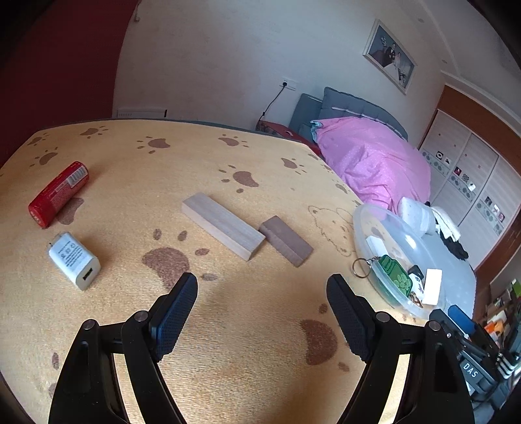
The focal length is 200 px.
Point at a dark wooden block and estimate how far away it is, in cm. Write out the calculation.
Position in the image: (287, 240)
Endpoints: (264, 221), (306, 259)
Apparent size = sqrt((306 - 264)^2 + (259 - 221)^2) = 57 px
Physical size ≈ 6.1 cm
Depth = focal length * physical size / apparent size = 200 * 6.1 / 57 = 21.4 cm
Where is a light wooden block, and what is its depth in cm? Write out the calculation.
Position in the image: (223, 225)
Endpoints: (212, 236), (230, 211)
Apparent size = sqrt((230 - 212)^2 + (236 - 211)^2) = 31 px
Physical size ≈ 3.2 cm
Depth = focal length * physical size / apparent size = 200 * 3.2 / 31 = 20.6 cm
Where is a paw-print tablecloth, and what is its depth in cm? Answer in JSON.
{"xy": [254, 162], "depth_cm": 35.0}
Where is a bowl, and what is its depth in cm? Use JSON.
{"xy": [368, 224], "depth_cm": 33.6}
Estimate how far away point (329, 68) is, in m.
1.408
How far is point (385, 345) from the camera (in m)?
0.052
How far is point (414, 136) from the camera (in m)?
2.500
